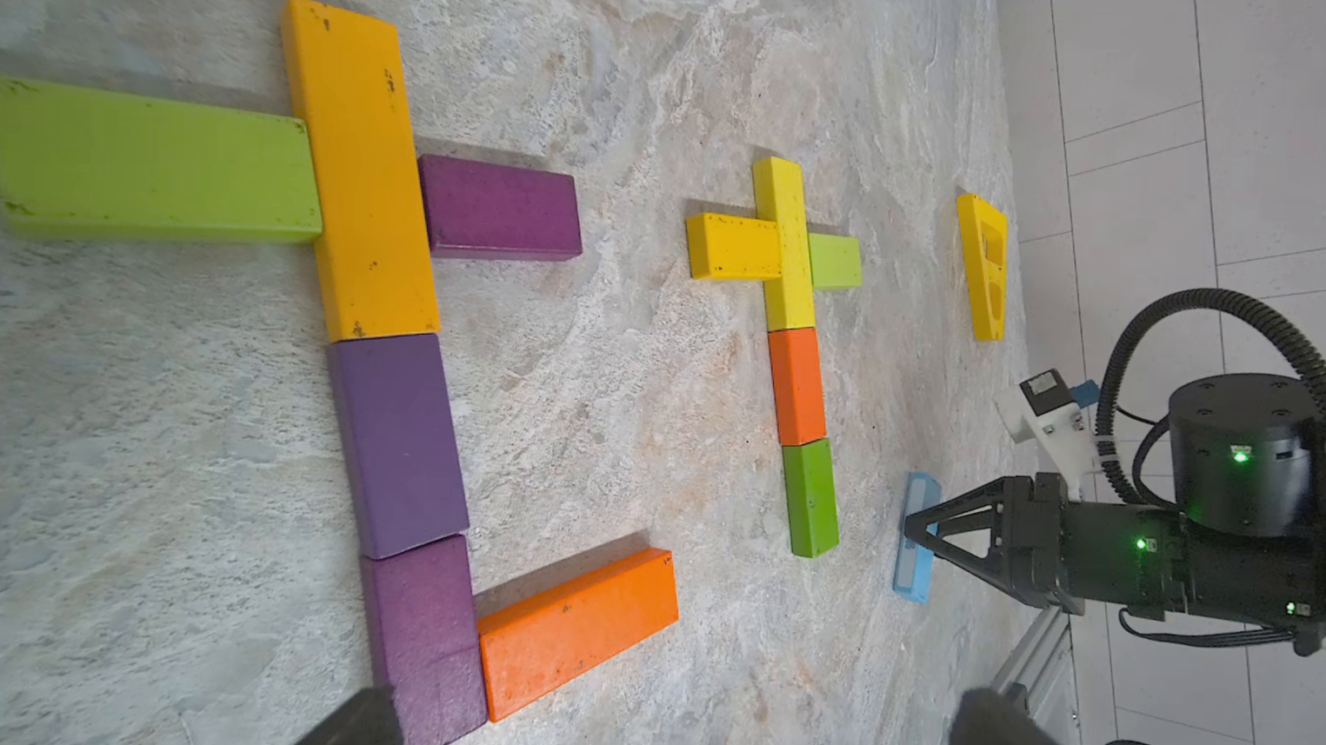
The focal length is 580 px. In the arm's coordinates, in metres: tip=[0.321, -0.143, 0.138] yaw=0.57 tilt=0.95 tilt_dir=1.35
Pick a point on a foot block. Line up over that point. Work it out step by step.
Foot block: pixel (577, 624)
Going straight down, the gripper lands at: (413, 600)
Offset right in the image ≈ 0.059 m
Offset up in the image ≈ -0.017 m
Image right, in the arm's axes = (cos(yaw), sin(yaw)) = (cos(0.57), sin(0.57)) = (0.842, 0.540)
Image up, in the arm's axes = (-sin(yaw), cos(yaw)) = (-0.540, 0.842)
Move = offset right × image right + offset up × image up = 0.059 × (0.842, 0.540) + (-0.017) × (-0.540, 0.842) = (0.059, 0.018) m
Goal = tip + move = (0.321, -0.143) + (0.059, 0.018) = (0.380, -0.125) m
Distance to move = √(0.059² + 0.018²) = 0.062 m
Lined up already (within 0.02 m)? 0.062 ≥ 0.02, so no
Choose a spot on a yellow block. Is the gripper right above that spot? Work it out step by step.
Yellow block: pixel (340, 44)
Going straight down, the gripper lands at: (413, 600)
Offset right in the image ≈ -0.031 m
Offset up in the image ≈ 0.150 m
Image right, in the arm's axes = (cos(yaw), sin(yaw)) = (cos(0.57), sin(0.57)) = (0.842, 0.540)
Image up, in the arm's axes = (-sin(yaw), cos(yaw)) = (-0.540, 0.842)
Move = offset right × image right + offset up × image up = -0.031 × (0.842, 0.540) + 0.150 × (-0.540, 0.842) = (-0.107, 0.110) m
Goal = tip + move = (0.321, -0.143) + (-0.107, 0.110) = (0.214, -0.033) m
Distance to move = √((-0.107)² + 0.110²) = 0.153 m
Lined up (within 0.02 m)? 0.153 ≥ 0.02, so no
